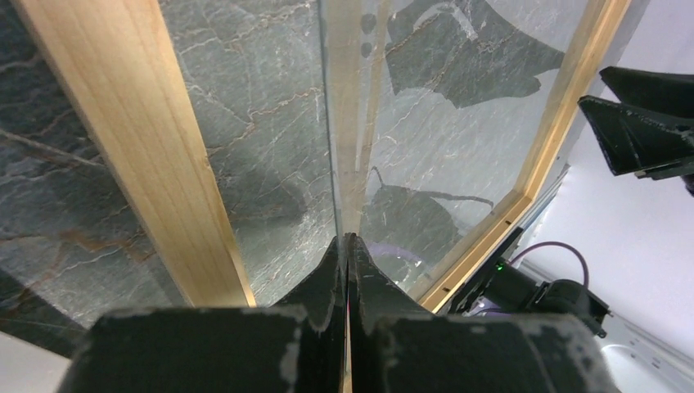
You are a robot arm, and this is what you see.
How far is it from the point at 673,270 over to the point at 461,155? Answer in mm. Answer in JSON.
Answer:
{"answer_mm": 669}
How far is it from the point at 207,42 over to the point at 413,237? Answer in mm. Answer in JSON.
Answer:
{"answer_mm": 197}
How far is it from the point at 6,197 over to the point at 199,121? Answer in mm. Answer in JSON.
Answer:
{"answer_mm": 41}
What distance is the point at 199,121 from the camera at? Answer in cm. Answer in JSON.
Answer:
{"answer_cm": 9.1}
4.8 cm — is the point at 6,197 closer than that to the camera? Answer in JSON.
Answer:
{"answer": false}
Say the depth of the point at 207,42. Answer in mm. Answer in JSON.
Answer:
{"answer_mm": 83}
